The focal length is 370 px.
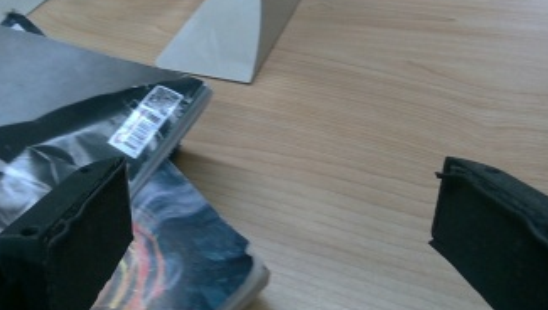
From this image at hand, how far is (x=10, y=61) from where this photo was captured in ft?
0.646

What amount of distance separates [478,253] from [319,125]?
0.156 metres

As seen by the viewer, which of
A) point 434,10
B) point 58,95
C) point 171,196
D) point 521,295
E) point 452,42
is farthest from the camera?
point 434,10

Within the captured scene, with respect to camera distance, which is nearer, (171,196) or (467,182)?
(467,182)

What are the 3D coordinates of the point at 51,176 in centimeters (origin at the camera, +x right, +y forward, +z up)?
(-9.4, 14.8, -0.9)

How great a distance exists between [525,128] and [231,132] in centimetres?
16.7

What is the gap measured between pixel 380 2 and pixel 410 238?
8.07 inches

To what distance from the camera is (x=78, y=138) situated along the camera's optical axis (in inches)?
6.22

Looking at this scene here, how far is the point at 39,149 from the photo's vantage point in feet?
0.510

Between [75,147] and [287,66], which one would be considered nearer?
[75,147]

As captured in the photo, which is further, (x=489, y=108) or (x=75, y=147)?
(x=489, y=108)

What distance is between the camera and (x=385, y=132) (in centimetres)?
22.0

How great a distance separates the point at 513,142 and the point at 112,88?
0.214 m

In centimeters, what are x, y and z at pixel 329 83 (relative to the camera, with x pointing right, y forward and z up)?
(3.7, 24.9, 4.8)

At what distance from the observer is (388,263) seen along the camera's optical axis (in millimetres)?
173

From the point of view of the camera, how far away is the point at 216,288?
126 millimetres

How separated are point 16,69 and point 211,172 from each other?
122 mm

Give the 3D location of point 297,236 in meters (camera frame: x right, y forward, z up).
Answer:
(0.011, 0.184, -0.041)

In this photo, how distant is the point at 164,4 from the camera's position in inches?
13.07

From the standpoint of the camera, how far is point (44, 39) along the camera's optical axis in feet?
0.682

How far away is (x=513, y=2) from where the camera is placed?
0.931ft

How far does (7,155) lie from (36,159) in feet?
0.049

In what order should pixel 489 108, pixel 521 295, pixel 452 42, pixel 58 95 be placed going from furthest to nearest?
pixel 452 42 > pixel 489 108 > pixel 58 95 > pixel 521 295
